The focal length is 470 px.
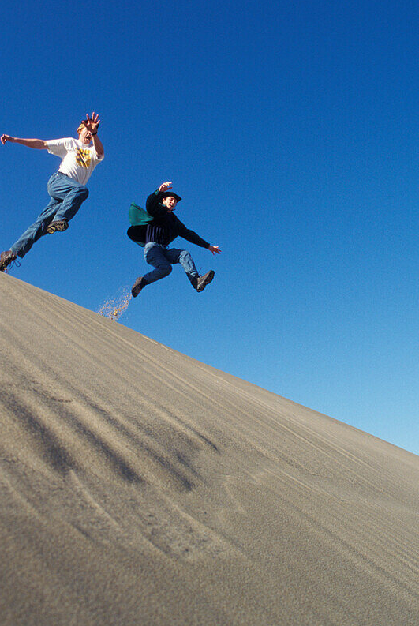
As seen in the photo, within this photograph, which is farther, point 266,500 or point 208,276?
point 208,276

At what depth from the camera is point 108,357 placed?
118 inches

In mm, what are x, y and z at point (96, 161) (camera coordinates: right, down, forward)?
(-1209, -1626, 4929)

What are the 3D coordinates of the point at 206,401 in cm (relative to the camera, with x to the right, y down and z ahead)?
(-2, 57, 304)

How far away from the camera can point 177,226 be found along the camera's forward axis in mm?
5721

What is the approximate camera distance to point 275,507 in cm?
173

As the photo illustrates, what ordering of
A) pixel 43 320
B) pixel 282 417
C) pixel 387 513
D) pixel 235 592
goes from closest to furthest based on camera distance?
1. pixel 235 592
2. pixel 387 513
3. pixel 43 320
4. pixel 282 417

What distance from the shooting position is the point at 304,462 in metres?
2.68

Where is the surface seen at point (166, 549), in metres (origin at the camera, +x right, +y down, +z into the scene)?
(-0.11, 0.57, 1.16)

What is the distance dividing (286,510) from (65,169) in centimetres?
412

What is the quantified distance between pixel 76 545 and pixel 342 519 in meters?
1.27

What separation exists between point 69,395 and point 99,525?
2.94 ft

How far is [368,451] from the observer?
4341mm

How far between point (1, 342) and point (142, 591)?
157cm

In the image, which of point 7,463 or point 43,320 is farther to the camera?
point 43,320

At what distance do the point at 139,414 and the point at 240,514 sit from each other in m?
0.76

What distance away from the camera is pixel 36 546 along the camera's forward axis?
3.22ft

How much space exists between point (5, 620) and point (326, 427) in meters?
4.25

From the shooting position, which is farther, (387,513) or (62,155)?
(62,155)

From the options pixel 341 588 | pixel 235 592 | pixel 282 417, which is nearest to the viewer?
pixel 235 592

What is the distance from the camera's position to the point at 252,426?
2934 mm

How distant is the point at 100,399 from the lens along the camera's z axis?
6.96ft

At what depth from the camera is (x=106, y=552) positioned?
1056 mm
